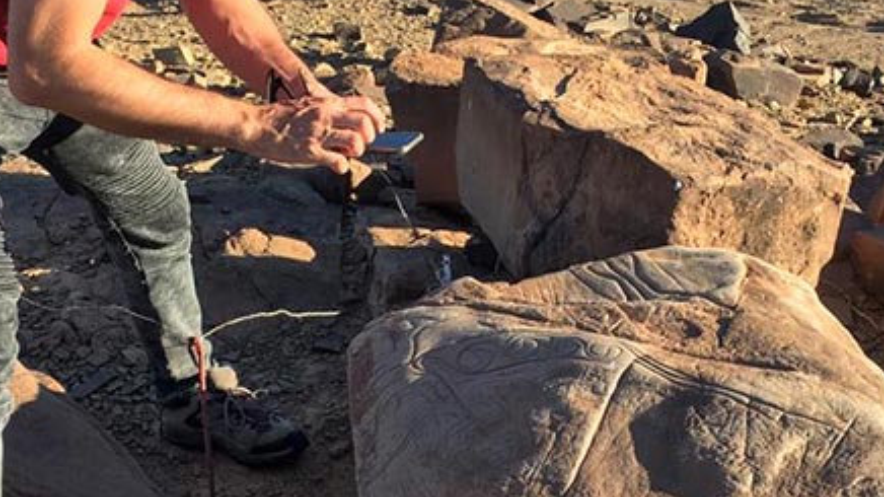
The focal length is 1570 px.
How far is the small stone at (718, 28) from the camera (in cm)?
725.4
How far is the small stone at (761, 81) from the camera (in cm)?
643.8
